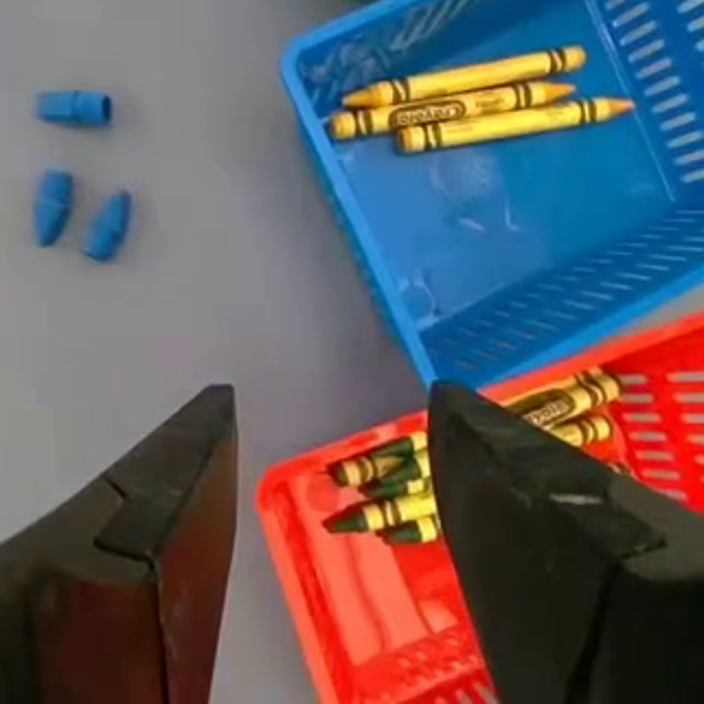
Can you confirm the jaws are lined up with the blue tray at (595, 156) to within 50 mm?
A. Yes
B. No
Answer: B. No
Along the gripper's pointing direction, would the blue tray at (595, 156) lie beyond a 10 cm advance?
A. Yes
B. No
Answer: A. Yes
